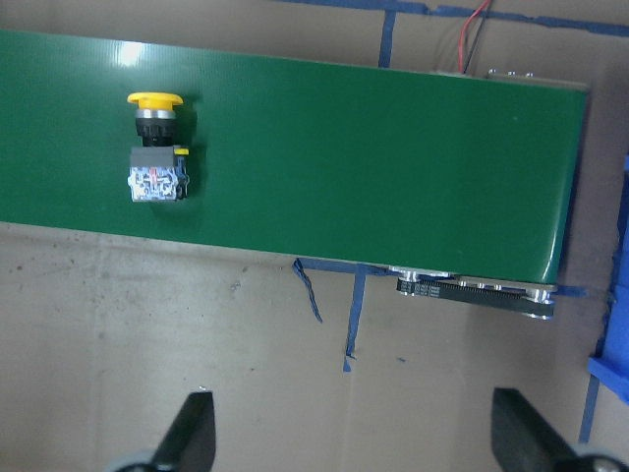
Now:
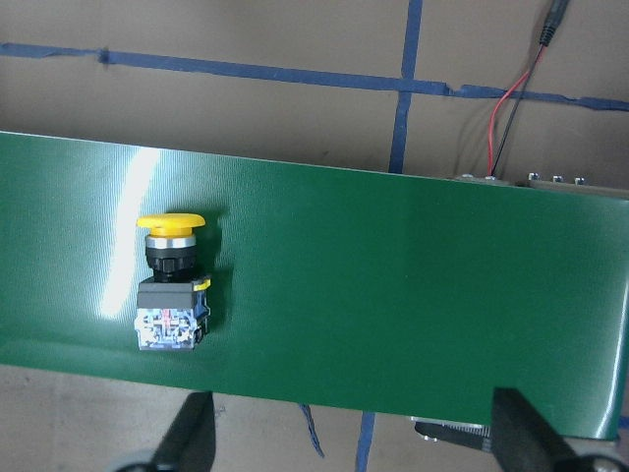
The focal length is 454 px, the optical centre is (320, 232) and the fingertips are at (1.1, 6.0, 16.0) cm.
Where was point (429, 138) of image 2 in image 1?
[411, 50]
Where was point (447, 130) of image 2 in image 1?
[426, 44]
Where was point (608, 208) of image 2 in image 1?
[554, 95]
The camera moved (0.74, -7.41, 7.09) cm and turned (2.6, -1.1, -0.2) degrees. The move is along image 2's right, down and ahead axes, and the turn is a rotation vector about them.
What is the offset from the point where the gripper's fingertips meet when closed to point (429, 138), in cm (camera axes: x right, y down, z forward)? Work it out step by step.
Match in image 1: (411, 50)
Lens distortion: small
Corrected for the turn = (411, 50) rotated by (-2.6, 1.1, 0.2) degrees = (419, 73)
Shift in y = 73 - 138 = -65 px
Pixels from centre = 73 - 232 = -159 px
Depth = (focal length * move down - pixels from centre * move ahead) / shift = (454 * (-7.41) - (-159) * 7.09) / (-65) = (-3364.14 - (-1127.31)) / (-65) = -2236.83 / (-65) = 34.4 cm
Right of the camera = (x - centre x) * depth / focal length = (429 - 320) * 34.4 / 454 = 8.3 cm
Down from the camera = (y - centre y) * depth / focal length = (138 - 232) * 34.4 / 454 = -7.1 cm
From the fingertips = (right, down, depth) - fingertips = (8.3, -7.1, 34.4) - (1.1, 6.0, 16.0) = (7.2, -13.1, 18.4) cm
Would closing now pinch that exact spot? no
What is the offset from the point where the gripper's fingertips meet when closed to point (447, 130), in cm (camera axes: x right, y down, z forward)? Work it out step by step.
Match in image 1: (426, 44)
Lens distortion: small
Corrected for the turn = (426, 44) rotated by (-2.6, 1.1, 0.2) degrees = (434, 67)
Shift in y = 67 - 130 = -63 px
Pixels from centre = 67 - 232 = -165 px
Depth = (focal length * move down - pixels from centre * move ahead) / shift = (454 * (-7.41) - (-165) * 7.09) / (-63) = (-3364.14 - (-1169.85)) / (-63) = -2194.29 / (-63) = 34.8 cm
Right of the camera = (x - centre x) * depth / focal length = (447 - 320) * 34.8 / 454 = 9.7 cm
Down from the camera = (y - centre y) * depth / focal length = (130 - 232) * 34.8 / 454 = -7.8 cm
From the fingertips = (right, down, depth) - fingertips = (9.7, -7.8, 34.8) - (1.1, 6.0, 16.0) = (8.6, -13.8, 18.8) cm
Would closing now pinch that exact spot? no
